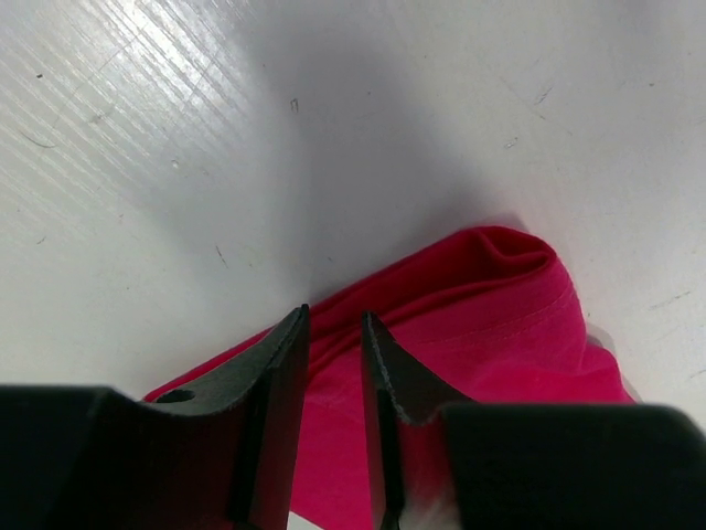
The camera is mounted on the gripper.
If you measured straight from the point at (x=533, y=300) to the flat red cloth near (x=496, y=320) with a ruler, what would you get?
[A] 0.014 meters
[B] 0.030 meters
A
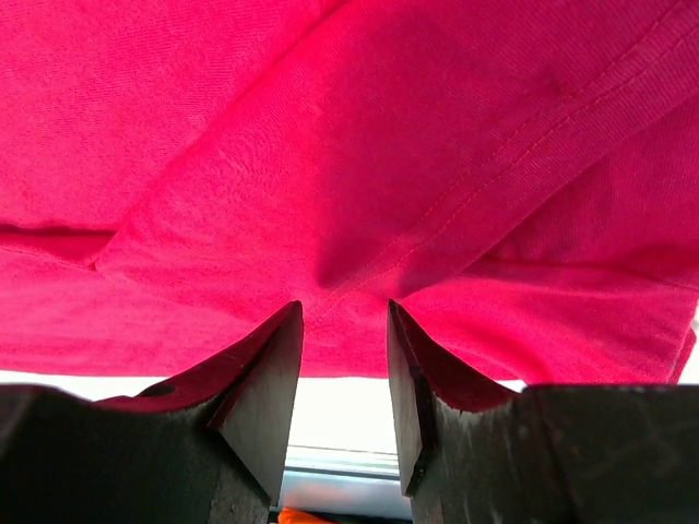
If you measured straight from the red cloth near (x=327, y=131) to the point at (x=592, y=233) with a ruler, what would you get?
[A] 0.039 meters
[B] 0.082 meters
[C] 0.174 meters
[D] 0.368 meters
B
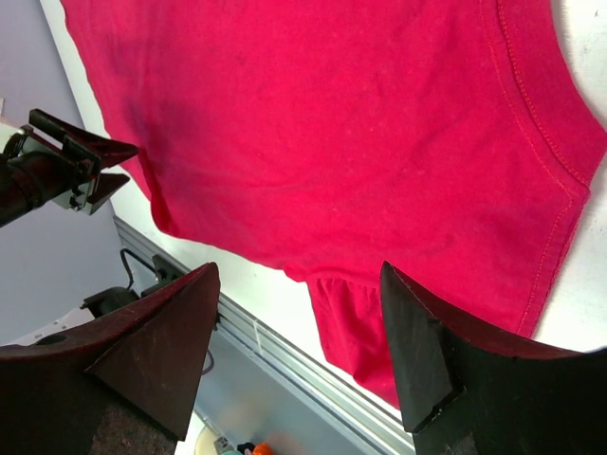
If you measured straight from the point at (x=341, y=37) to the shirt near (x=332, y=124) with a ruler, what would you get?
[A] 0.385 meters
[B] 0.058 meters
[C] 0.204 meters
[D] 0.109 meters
B
